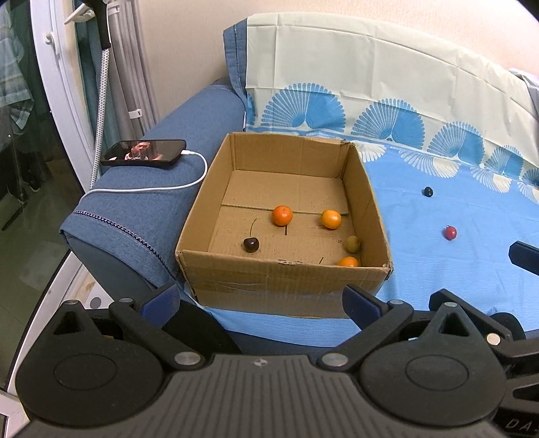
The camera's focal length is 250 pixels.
the orange fruit at (281, 215) breadth (mm) = 39
depth of the small red fruit at (450, 233) (mm) = 457
